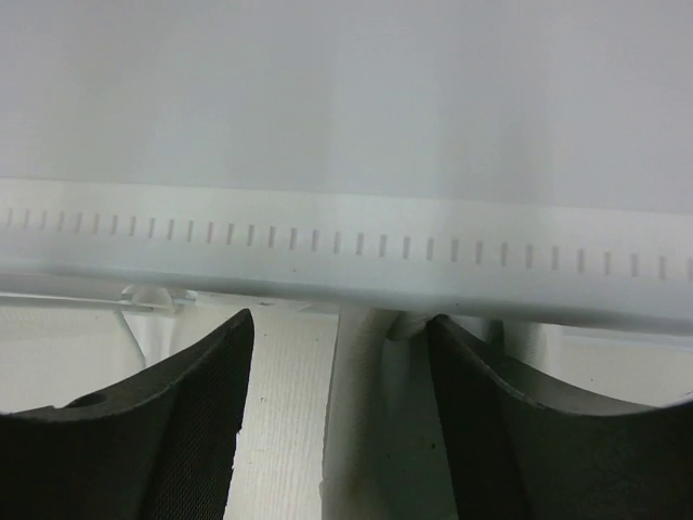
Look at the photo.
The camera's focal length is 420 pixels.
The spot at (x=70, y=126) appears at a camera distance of 0.084 metres.
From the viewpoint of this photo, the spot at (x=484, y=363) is 0.095 metres away.
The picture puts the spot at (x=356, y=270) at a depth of 0.072 metres.
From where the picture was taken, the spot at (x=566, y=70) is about 0.069 metres away.
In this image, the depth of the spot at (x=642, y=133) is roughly 0.067 metres.
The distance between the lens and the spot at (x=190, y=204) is 0.077 metres.
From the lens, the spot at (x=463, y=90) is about 0.071 metres away.
